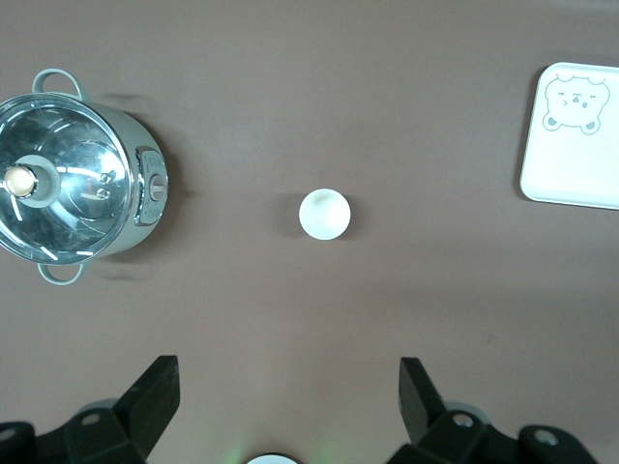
Compared with the jaws, the cup at 325,208 is off to the right.
Viewed through the wrist-mounted camera, the cup at 325,208 is displaced vertically from the gripper's boresight by 7 cm up.
Measured from the camera, the cup at 325,208 is 57 cm away.
